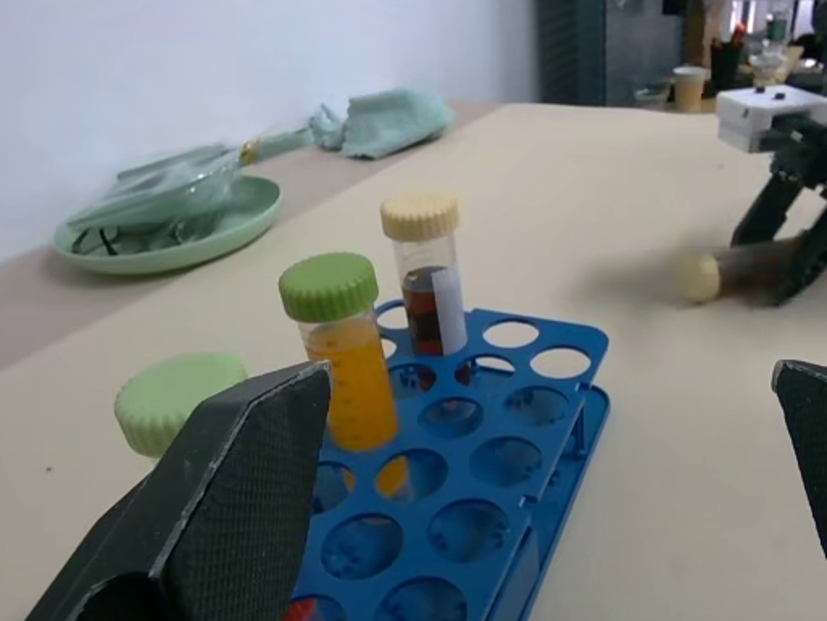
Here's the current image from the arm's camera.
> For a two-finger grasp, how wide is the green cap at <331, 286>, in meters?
approx. 0.032 m
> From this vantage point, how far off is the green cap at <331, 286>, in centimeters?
approx. 21.5 cm
